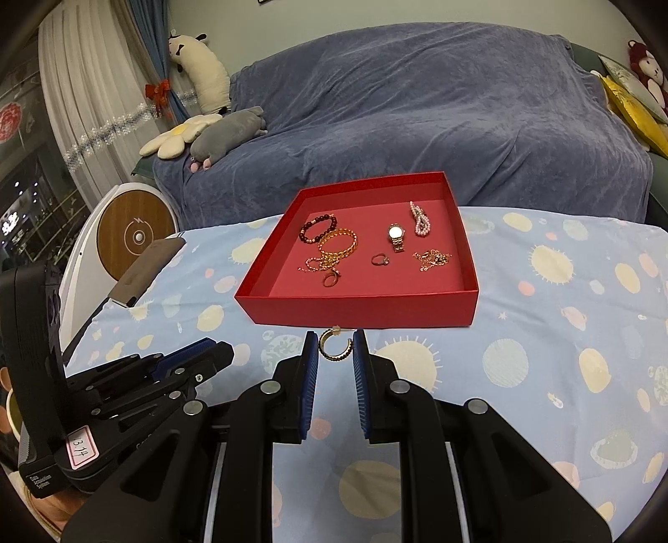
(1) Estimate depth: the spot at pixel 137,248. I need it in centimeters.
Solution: The depth of the spot at pixel 137,248 is 92.5 centimeters.
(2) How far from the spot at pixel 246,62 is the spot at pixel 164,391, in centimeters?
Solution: The spot at pixel 246,62 lies at a distance from the spot at pixel 164,391 of about 192.9 centimeters.
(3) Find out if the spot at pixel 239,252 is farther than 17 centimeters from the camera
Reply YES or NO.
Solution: YES
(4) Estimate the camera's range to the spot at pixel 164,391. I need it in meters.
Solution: From the viewpoint of this photo, the spot at pixel 164,391 is 0.105 meters away.
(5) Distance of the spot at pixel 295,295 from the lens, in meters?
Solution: Along the camera's viewing axis, the spot at pixel 295,295 is 0.312 meters out.
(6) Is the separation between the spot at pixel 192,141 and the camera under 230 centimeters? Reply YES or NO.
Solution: YES
